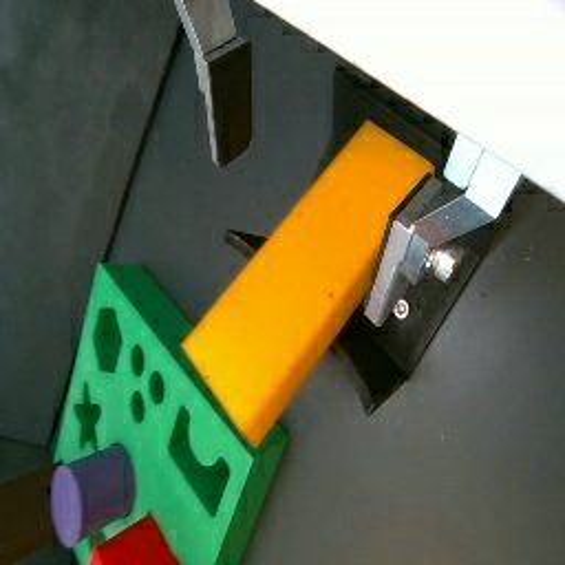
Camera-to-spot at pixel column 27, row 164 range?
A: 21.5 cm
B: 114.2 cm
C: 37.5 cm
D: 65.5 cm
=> C
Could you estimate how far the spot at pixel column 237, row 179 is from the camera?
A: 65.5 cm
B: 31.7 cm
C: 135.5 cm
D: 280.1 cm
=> B
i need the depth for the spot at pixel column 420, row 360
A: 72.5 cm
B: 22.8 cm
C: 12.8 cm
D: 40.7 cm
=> B
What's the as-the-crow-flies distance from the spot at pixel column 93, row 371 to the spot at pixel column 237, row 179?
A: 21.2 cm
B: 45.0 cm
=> A
